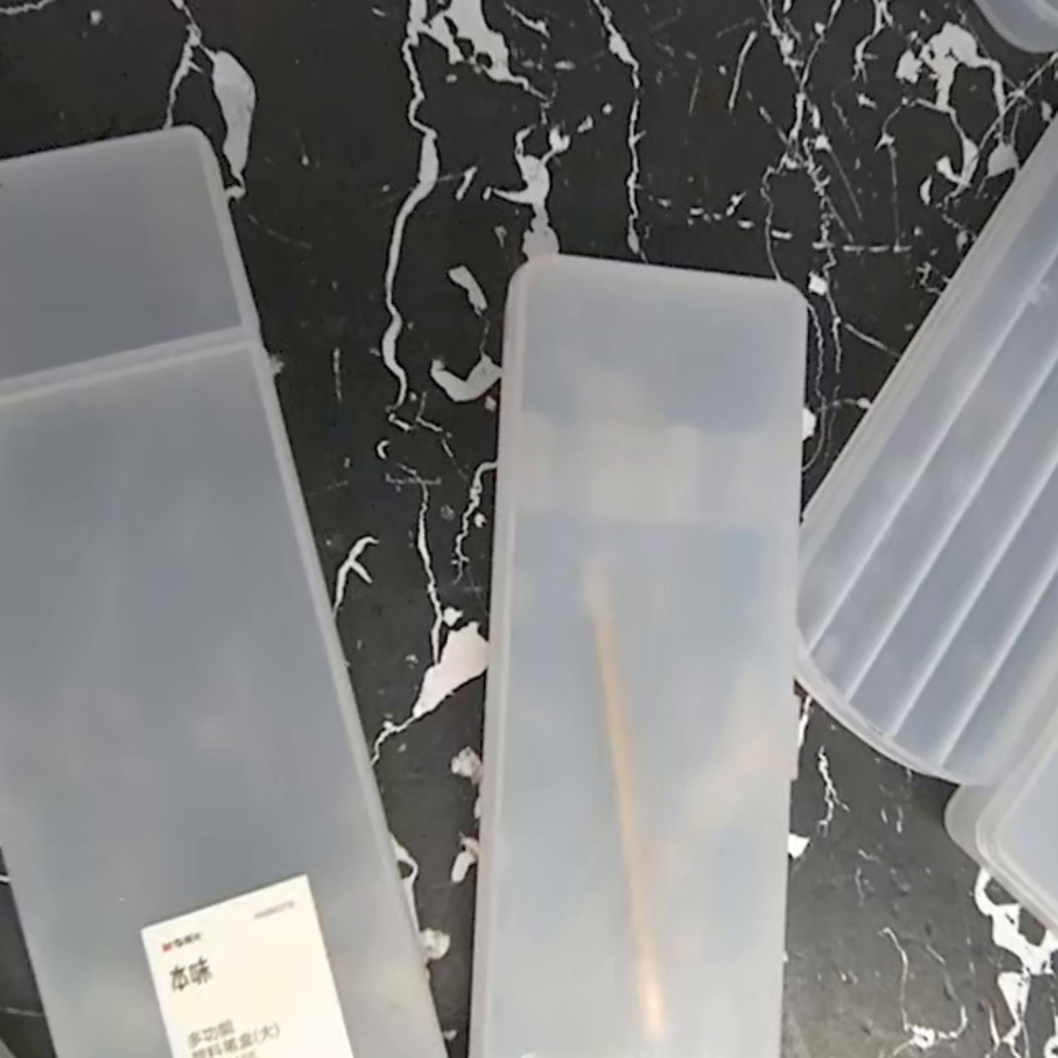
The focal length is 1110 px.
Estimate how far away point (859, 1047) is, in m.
0.276
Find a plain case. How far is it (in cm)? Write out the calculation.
Pixel: (644, 741)
Endpoints: (485, 743), (797, 758)
Apparent size = √((797 − 485)² + (758 − 743)²) = 312 px
True size ≈ 7.2 cm
Depth = focal length × true size ÷ apparent size = 1110 × 7.2 ÷ 312 = 25.6 cm
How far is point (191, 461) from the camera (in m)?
0.222
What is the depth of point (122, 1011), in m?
0.215
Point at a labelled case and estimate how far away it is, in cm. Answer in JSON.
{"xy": [155, 688], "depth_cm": 21.9}
